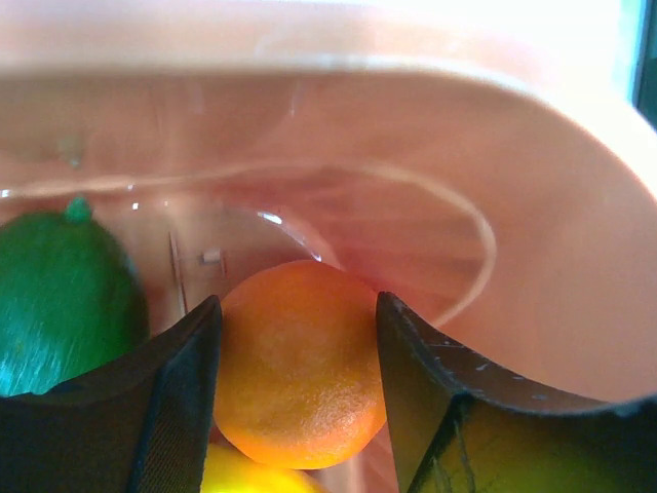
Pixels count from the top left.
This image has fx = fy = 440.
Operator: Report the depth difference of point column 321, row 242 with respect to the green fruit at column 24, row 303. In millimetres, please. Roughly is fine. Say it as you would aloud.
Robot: eighty-five millimetres
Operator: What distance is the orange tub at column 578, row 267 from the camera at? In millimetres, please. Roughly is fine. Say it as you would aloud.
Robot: ninety-six millimetres
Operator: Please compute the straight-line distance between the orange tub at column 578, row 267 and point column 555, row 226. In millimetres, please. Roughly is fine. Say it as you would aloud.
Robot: twelve millimetres
